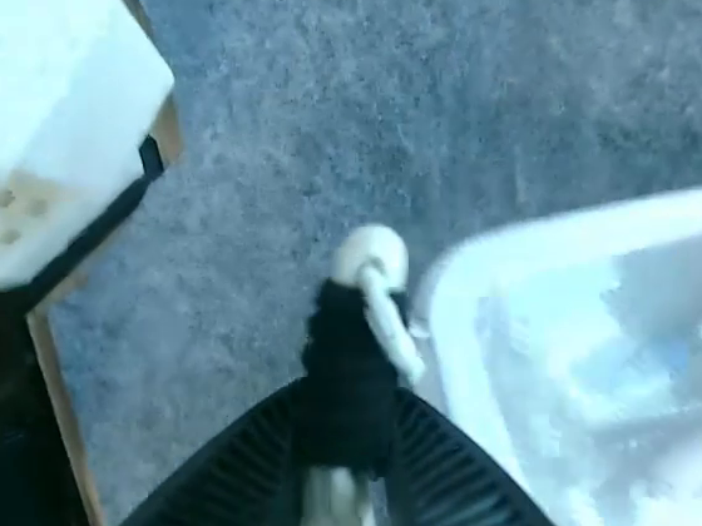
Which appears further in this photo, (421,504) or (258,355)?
(258,355)

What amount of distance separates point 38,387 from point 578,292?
6.43 inches

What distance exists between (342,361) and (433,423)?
0.021m

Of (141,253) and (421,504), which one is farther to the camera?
(141,253)

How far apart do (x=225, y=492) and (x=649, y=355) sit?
14.3cm

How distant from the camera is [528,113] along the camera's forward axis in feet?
0.586

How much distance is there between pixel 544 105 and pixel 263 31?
91 millimetres

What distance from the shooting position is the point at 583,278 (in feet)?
0.571

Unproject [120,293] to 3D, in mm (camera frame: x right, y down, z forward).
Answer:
(-67, 9, 170)

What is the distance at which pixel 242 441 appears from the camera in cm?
10.0

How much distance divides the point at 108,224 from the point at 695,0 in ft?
0.656

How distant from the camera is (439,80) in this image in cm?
17.8

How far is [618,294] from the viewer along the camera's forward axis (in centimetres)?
17.5

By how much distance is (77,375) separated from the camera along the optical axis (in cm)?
16.9

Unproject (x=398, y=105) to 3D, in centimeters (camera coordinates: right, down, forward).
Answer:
(1.5, -4.9, 17.7)

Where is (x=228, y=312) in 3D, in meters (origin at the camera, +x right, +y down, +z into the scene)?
(-0.036, 0.015, 0.171)

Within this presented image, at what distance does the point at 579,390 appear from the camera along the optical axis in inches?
6.83

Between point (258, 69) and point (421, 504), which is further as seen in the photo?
point (258, 69)

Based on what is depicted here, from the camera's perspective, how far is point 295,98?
0.578ft

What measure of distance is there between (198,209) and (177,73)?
0.136ft

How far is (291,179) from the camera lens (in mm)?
174
